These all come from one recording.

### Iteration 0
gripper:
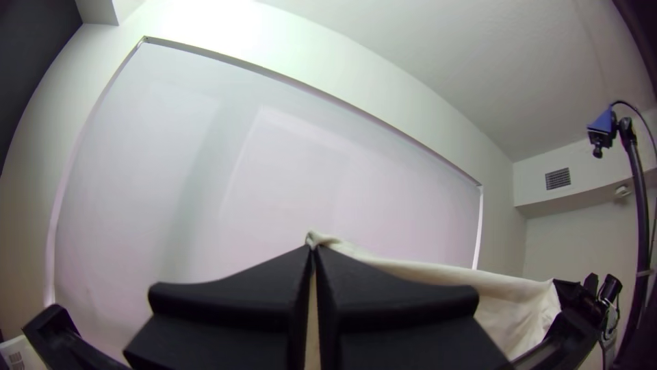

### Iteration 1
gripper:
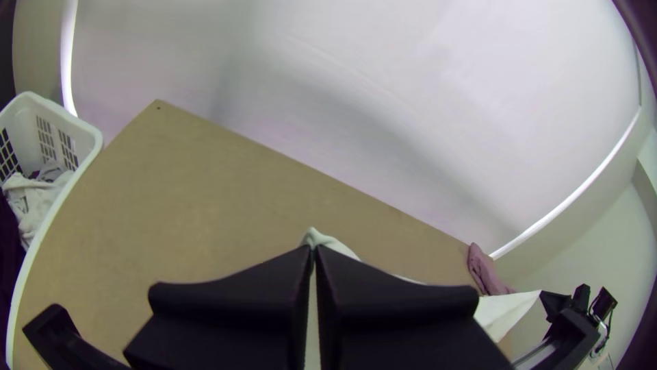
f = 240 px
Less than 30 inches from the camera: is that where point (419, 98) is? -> Yes.
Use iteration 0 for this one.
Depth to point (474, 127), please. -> 44.9 inches.
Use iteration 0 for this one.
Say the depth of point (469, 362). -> 1.1 inches.
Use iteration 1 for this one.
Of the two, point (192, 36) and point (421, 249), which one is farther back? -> Point (421, 249).
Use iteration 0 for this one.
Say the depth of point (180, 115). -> 27.0 inches.
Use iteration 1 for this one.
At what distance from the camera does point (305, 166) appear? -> 18.9 inches.
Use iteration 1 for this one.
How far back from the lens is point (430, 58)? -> 14.3 inches.
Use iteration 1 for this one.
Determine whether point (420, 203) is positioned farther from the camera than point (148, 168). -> Yes.
